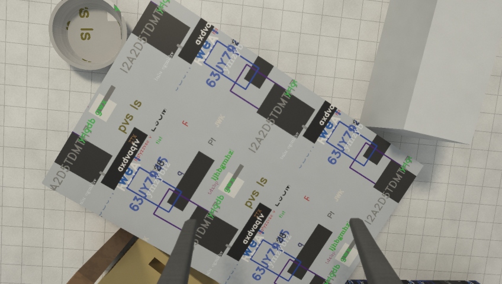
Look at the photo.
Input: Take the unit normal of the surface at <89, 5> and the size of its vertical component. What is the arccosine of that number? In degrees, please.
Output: around 62°
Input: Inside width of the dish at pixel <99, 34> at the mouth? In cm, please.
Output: around 5.0 cm
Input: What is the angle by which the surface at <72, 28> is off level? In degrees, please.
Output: around 0°
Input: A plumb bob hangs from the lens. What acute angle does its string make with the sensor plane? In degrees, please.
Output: around 84°
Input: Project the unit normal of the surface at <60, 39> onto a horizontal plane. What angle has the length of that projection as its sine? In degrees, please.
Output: around 65°
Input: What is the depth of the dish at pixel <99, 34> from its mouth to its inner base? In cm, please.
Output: around 1.0 cm
